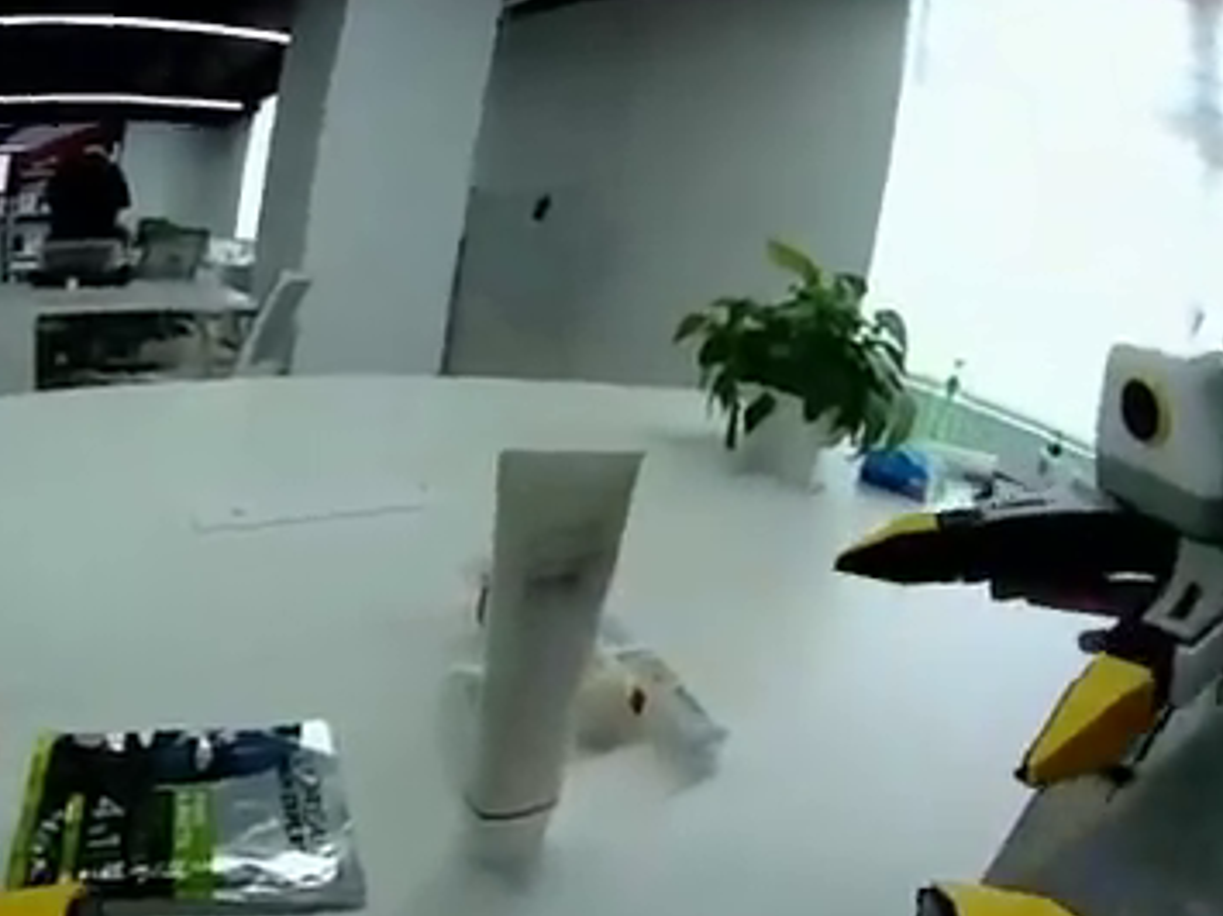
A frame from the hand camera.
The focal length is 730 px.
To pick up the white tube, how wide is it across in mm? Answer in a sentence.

A gripper closing on the white tube needs an opening of about 42mm.

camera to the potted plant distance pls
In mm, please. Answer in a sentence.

From the viewpoint of this photo, the potted plant is 987mm away.

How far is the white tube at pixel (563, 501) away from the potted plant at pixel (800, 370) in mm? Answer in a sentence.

Measured in 3D, the distance from the white tube at pixel (563, 501) to the potted plant at pixel (800, 370) is 886mm.

